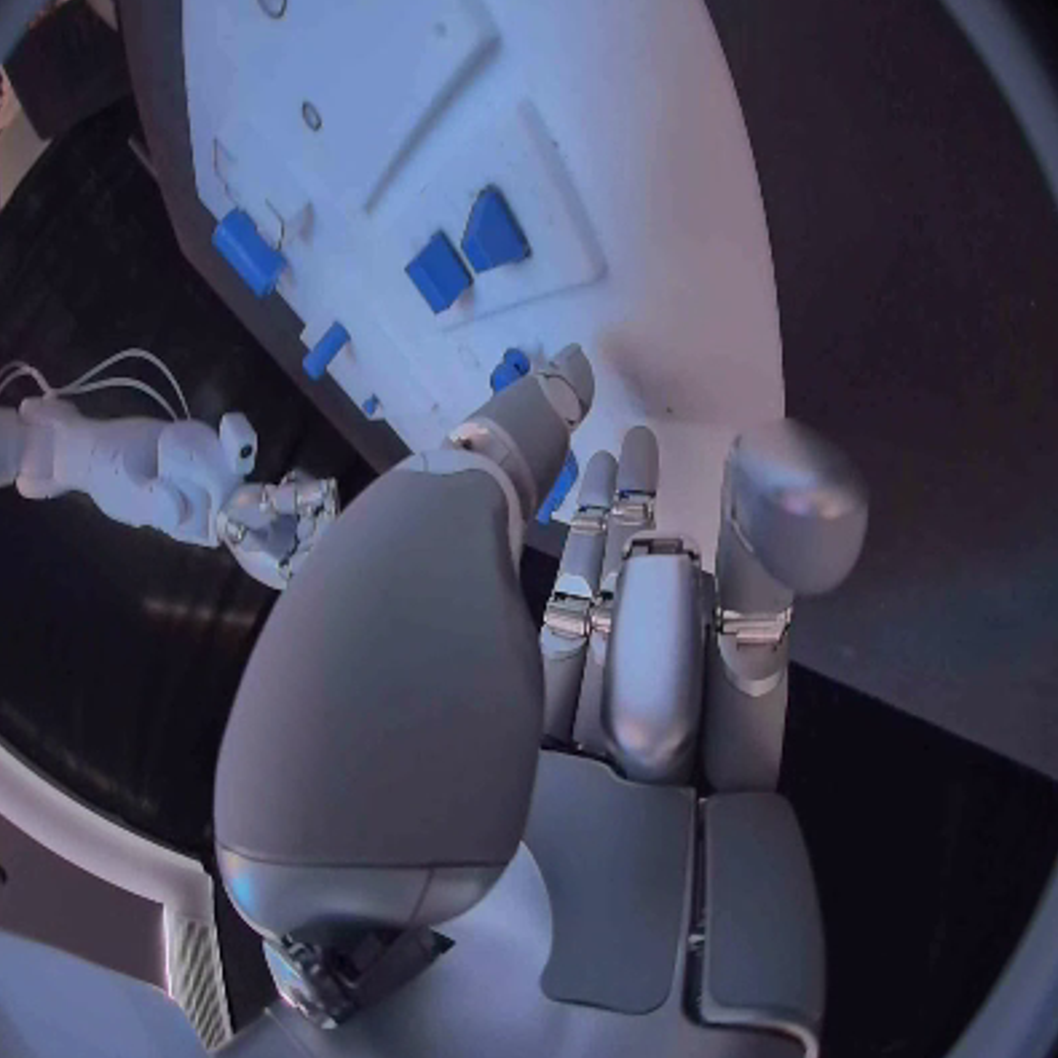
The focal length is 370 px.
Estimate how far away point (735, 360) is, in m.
0.102
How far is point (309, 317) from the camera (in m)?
0.291
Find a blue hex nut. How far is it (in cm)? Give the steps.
Position in the image: (440, 274)
Opposite edges: (422, 249), (456, 297)
Size in pixels = √((456 - 422)² + (297 - 249)²) = 59 px
True size ≈ 2.1 cm
Depth = focal length × true size / size in pixels = 370 × 2.1 / 59 = 13.2 cm
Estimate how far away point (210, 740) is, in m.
0.986
